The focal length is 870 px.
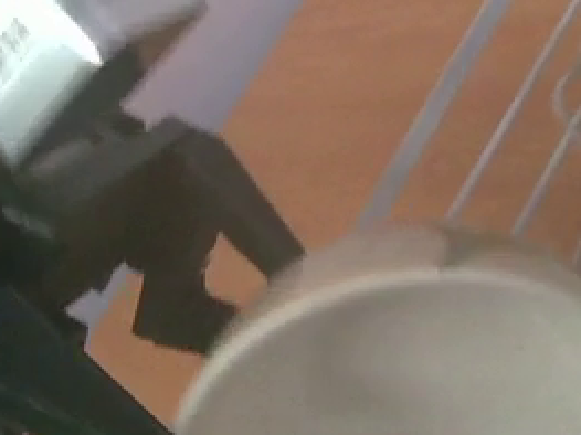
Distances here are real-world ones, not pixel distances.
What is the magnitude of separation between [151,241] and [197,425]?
0.283ft

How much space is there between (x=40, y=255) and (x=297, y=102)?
532mm

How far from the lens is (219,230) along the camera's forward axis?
240mm

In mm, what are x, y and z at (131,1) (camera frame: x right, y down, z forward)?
(-30, -42, 166)

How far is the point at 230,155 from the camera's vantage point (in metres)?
0.247

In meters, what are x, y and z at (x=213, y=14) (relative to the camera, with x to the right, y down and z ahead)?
(-0.076, -0.201, 0.850)

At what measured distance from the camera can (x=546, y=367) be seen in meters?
0.172

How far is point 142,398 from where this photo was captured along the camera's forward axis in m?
0.625

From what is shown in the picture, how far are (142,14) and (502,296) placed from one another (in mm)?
86

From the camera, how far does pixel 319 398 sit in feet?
0.591

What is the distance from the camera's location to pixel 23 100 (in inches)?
6.69

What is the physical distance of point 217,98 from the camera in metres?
0.857

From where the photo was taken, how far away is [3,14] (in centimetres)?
16.3

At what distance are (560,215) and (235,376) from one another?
0.293 m

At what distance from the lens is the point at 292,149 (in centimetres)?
67.6

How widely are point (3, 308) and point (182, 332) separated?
0.091 meters

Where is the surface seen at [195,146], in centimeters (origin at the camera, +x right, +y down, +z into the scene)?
(-2.6, -2.0, 24.2)

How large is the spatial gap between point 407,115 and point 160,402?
25.7 cm
